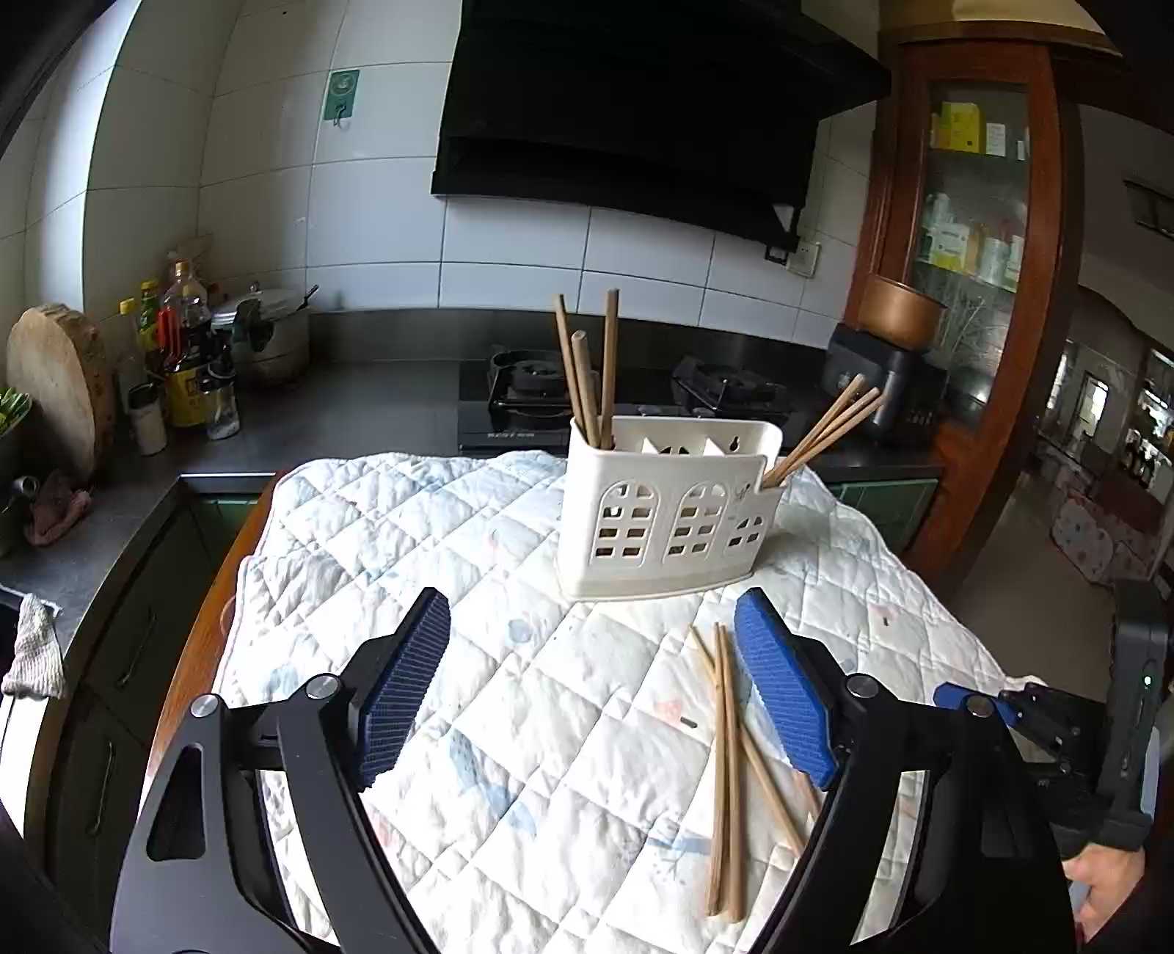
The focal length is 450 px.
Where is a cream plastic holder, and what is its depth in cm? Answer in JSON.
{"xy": [670, 511], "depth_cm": 34.7}
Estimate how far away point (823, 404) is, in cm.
108.7
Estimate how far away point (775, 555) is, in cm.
46.7
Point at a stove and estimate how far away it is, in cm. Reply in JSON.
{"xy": [515, 402], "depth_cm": 77.6}
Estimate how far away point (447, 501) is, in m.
0.48
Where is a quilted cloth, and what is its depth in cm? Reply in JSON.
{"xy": [544, 809], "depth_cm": 21.4}
